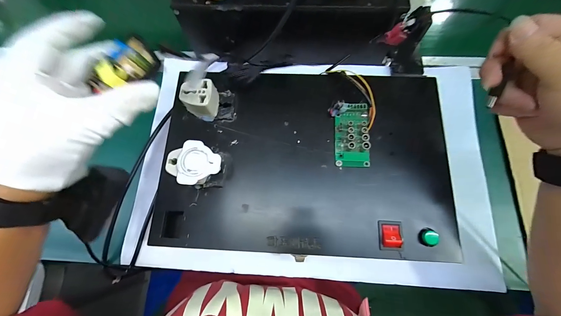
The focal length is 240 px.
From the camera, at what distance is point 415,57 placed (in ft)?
1.27

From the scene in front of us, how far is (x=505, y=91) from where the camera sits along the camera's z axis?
20.4 cm

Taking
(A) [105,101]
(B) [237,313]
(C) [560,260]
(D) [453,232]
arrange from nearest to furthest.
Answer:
1. (A) [105,101]
2. (B) [237,313]
3. (D) [453,232]
4. (C) [560,260]

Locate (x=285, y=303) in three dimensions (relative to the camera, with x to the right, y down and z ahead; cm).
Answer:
(0.5, 15.7, 26.1)

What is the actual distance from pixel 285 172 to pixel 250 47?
212 millimetres

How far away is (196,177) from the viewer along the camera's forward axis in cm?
25.4

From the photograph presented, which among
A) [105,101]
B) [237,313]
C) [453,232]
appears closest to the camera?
[105,101]

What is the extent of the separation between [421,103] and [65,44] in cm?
35.9

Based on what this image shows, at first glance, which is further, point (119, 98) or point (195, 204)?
point (195, 204)

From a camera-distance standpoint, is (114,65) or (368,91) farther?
(368,91)

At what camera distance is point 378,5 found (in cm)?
29.5

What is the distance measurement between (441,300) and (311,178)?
590mm

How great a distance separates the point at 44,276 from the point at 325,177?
0.40m

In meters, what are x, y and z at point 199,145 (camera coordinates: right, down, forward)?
(-0.087, -0.013, 0.260)

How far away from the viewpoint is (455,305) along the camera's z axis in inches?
22.60

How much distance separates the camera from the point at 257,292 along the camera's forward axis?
0.27m

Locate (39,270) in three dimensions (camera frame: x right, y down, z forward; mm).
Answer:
(-320, 149, 321)

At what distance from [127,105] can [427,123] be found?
1.051 ft

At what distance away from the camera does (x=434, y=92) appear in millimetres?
314

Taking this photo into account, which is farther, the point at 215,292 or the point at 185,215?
the point at 185,215

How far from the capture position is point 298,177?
289 millimetres

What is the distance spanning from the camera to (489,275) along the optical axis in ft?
0.96

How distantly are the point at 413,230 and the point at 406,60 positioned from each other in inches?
10.48
